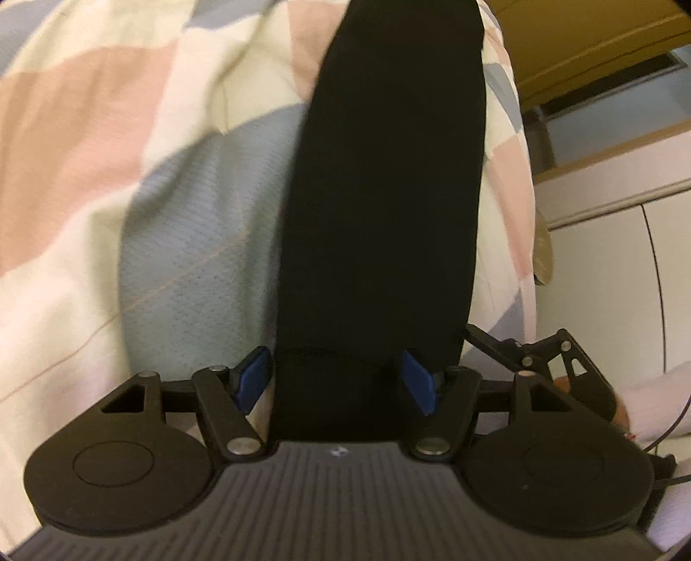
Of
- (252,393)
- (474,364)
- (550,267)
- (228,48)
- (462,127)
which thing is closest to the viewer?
(252,393)

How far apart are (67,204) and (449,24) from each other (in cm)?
47.2

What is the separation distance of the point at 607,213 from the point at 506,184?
1.30 meters

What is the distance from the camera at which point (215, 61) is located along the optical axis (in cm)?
15.4

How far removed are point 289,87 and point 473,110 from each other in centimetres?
21.1

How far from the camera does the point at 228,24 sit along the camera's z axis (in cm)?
16.6

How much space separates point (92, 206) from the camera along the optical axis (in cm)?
10.6

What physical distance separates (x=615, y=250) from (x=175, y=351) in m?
1.54

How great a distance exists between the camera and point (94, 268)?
101 mm

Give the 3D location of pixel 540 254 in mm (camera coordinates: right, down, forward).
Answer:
(593, -69, 819)

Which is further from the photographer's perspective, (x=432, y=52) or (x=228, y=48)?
(x=432, y=52)

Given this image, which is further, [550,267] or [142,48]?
[550,267]

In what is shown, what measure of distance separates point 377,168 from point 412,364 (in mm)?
123

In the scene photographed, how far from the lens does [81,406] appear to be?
8.0 centimetres

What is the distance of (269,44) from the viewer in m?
0.19

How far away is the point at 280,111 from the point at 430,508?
194mm

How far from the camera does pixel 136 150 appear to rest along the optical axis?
0.397 ft

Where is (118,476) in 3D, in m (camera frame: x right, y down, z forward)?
(-0.045, 0.040, 0.044)

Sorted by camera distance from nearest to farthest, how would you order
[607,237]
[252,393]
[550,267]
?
[252,393] → [550,267] → [607,237]

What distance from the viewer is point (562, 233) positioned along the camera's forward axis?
1253 mm

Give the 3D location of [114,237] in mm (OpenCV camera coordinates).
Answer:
(-93, -17, 110)

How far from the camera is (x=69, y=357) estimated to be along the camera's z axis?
0.08 metres

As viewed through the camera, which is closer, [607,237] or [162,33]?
[162,33]
